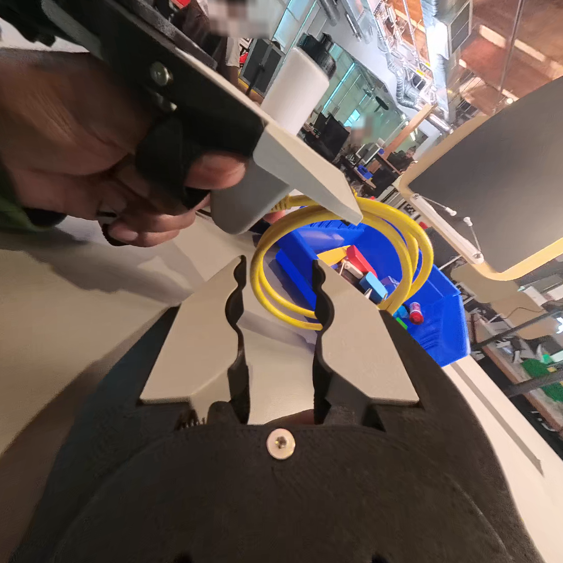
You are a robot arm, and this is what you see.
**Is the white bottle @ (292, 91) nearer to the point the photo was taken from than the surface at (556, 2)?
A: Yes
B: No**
A

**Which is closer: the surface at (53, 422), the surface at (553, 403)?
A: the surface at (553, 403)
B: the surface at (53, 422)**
B

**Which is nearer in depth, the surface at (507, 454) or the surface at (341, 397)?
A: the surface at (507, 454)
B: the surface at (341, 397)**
B

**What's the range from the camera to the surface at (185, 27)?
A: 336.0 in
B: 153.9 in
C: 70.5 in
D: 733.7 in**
C

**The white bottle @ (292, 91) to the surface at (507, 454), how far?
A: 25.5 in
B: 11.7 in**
A

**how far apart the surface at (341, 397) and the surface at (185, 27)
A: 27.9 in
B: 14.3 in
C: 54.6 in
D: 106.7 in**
D

